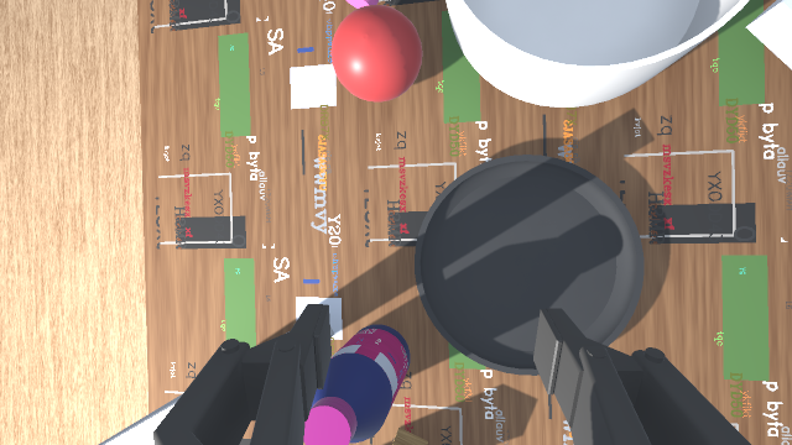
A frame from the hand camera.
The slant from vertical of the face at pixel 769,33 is 0 degrees.
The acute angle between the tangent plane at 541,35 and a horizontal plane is 0 degrees.
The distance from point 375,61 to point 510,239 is 17.6 cm.
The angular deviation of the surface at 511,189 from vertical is 90 degrees.
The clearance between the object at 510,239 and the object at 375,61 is 8.1 cm.
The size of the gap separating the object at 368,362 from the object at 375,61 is 18.9 cm.
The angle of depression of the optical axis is 79 degrees.
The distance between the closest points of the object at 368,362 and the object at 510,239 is 3.3 cm.
